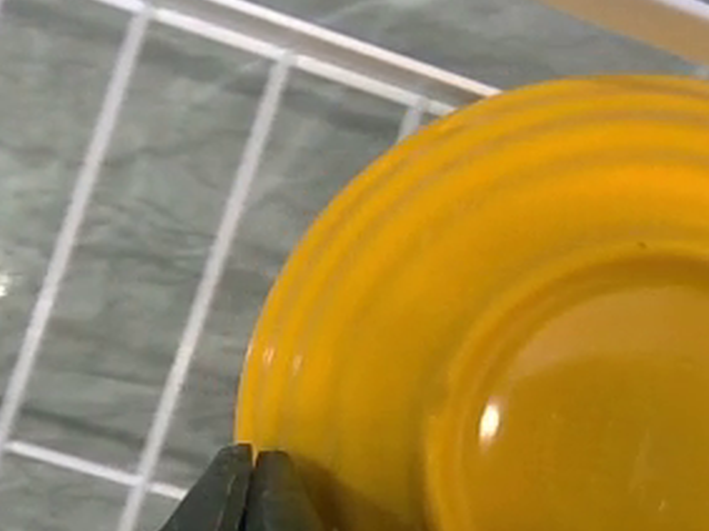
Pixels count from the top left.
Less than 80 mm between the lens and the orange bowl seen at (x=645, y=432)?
No.

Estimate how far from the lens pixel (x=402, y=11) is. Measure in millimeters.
235 mm.

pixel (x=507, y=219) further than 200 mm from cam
No.

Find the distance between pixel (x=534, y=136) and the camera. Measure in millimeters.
140 mm.

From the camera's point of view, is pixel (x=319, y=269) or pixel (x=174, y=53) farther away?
Pixel (x=174, y=53).

